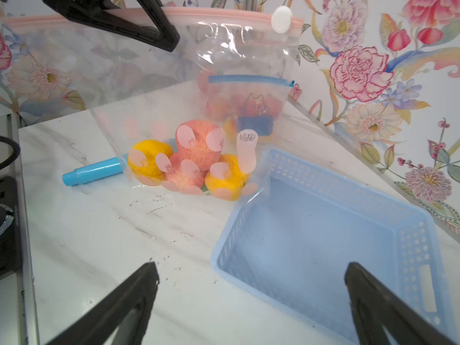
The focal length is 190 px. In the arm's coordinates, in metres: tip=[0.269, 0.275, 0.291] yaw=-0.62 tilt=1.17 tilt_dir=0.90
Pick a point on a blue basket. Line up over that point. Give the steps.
Blue basket: at (325, 222)
Going straight down, the gripper lands at: (228, 319)
Gap right in the image ≈ 0.197 m
Gap up in the image ≈ 0.161 m
Image right, in the arm's axes = (cos(yaw), sin(yaw)) = (cos(-0.62), sin(-0.62)) = (0.814, -0.581)
Image up, in the arm's axes = (-sin(yaw), cos(yaw)) = (0.581, 0.814)
Move = gap right · image right + gap up · image up = 0.197 · (0.814, -0.581) + 0.161 · (0.581, 0.814) = (0.254, 0.017) m
Target = tip + move = (0.269, 0.275) + (0.254, 0.017) = (0.523, 0.292) m
Distance to move = √(0.254² + 0.017²) = 0.255 m
Lined up before moving (within 0.02 m)? 0.255 ≥ 0.02, so no
